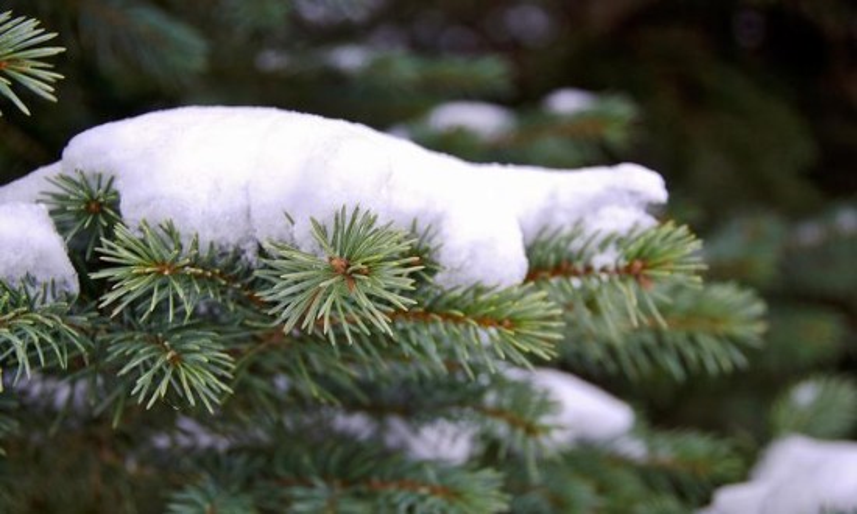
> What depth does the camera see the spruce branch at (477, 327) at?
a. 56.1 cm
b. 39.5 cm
b. 39.5 cm
